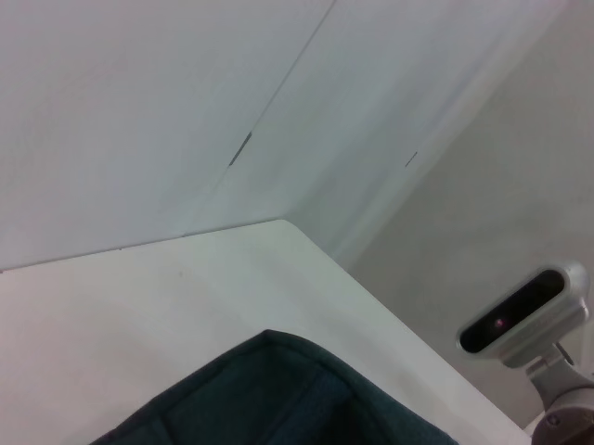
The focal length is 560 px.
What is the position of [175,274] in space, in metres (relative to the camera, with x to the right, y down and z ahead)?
(-0.119, 0.051, 0.580)

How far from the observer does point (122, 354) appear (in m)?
0.45

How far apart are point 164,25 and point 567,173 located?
137.5 centimetres

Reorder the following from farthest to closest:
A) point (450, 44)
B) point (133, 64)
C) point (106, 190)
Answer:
point (450, 44) → point (106, 190) → point (133, 64)

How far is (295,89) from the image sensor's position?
0.60 m

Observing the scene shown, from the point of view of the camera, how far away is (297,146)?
0.71 metres

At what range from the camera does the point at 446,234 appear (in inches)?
64.00

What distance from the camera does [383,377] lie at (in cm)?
66.9

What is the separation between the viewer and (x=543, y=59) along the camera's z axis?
147.4cm

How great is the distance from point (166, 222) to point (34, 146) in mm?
227

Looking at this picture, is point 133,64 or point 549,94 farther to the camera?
point 549,94

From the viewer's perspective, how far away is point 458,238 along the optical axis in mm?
1614

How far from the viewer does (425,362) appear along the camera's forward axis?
2.520 ft

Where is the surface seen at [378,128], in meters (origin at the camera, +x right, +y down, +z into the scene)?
(0.142, -0.159, 0.924)

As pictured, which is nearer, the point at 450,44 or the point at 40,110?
the point at 40,110

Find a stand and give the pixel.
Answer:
(556, 376)

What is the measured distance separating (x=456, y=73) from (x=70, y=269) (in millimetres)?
812

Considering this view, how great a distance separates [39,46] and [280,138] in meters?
0.36
